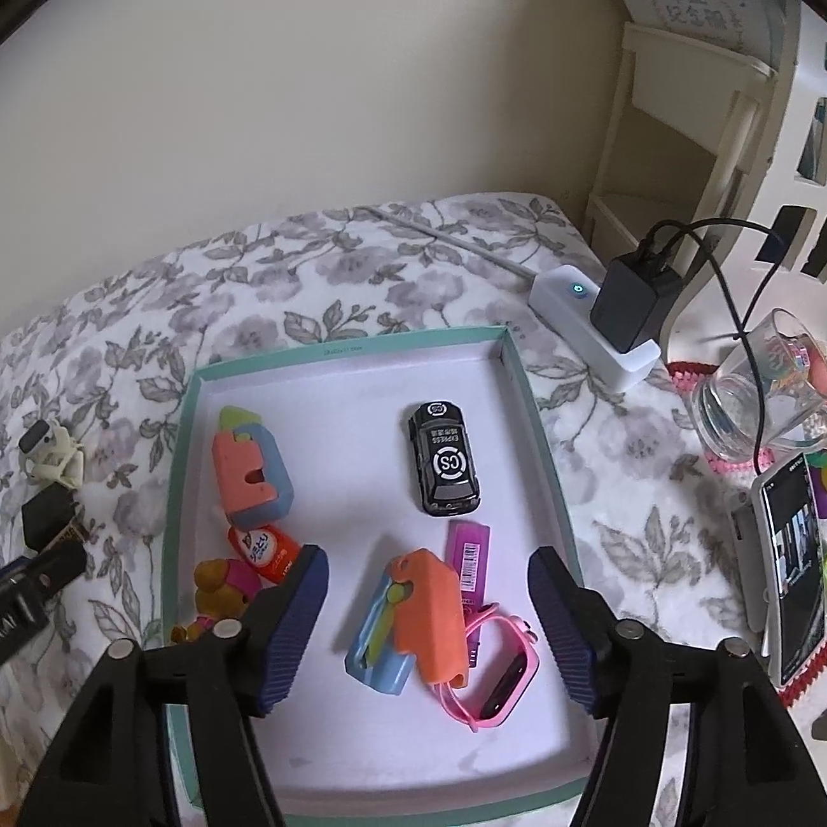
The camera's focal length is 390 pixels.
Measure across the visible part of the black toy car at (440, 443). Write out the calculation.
Real span ≈ 7.3 cm
Opposite edges: (433, 400), (453, 516)
Span in the image = sqrt((453 - 433)^2 + (516 - 400)^2) = 118 px
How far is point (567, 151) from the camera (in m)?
0.376
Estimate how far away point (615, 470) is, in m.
0.242
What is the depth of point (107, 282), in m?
0.365
